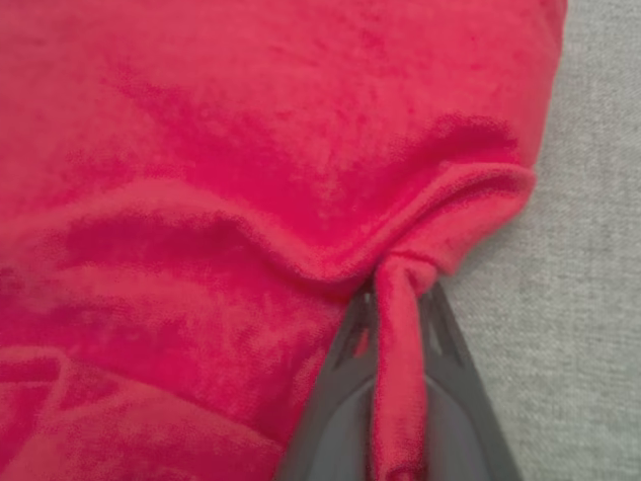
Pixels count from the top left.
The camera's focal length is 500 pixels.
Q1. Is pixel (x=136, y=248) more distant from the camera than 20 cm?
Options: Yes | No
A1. No

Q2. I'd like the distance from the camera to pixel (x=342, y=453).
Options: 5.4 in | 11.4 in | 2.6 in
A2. 2.6 in

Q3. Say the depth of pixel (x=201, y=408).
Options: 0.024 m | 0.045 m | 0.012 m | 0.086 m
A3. 0.086 m

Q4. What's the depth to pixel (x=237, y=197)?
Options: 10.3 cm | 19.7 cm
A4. 10.3 cm

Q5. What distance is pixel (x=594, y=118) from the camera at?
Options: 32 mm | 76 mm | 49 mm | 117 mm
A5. 117 mm

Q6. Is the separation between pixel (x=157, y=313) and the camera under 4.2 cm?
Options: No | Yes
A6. No

